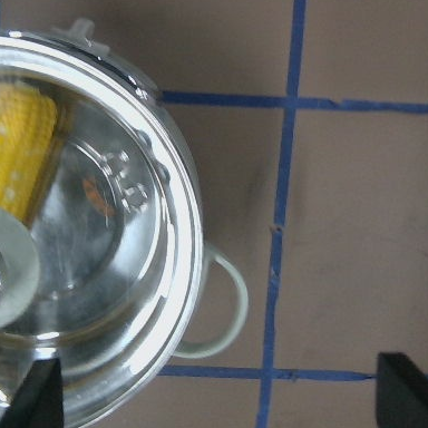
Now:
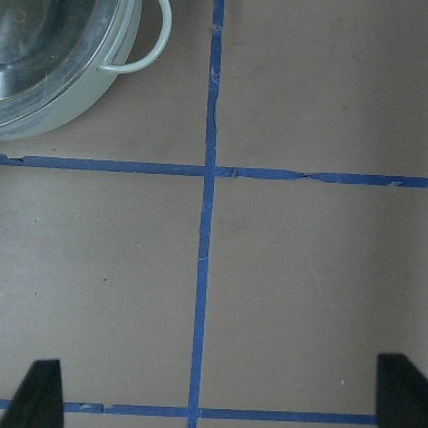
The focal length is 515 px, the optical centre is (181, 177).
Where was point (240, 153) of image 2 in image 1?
[300, 355]
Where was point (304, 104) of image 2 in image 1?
[371, 304]
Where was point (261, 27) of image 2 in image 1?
[326, 226]
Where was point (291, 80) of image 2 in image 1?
[357, 281]
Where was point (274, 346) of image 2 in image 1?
out of view
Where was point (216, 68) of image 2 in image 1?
[277, 269]
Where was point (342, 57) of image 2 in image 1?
[413, 256]
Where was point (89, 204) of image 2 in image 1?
[139, 408]
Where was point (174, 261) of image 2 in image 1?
out of view
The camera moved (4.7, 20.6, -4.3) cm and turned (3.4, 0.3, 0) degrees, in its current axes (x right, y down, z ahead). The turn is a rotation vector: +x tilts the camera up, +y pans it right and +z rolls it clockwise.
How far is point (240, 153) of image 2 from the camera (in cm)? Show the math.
Same point in image 1: (300, 355)
Lens distortion: small
With the camera's turn undone = (300, 355) rotated by (-3.4, -0.3, 0) degrees = (300, 390)
Disparity in y = 390 - 153 = 237 px
Pixels from centre = 390 - 177 = 213 px
Depth = (focal length * move down - pixels from centre * move ahead) / disparity = (515 * 20.6 - 213 * (-4.3)) / 237 = (10609 - (-915.9)) / 237 = 11524.9 / 237 = 48.6 cm
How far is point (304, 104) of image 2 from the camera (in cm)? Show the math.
Same point in image 1: (371, 304)
Lens distortion: small
With the camera's turn undone = (371, 304) rotated by (-3.4, -0.3, 0) degrees = (371, 337)
Disparity in y = 337 - 104 = 233 px
Pixels from centre = 337 - 177 = 160 px
Depth = (focal length * move down - pixels from centre * move ahead) / disparity = (515 * 20.6 - 160 * (-4.3)) / 233 = (10609 - (-688)) / 233 = 11297 / 233 = 48.5 cm
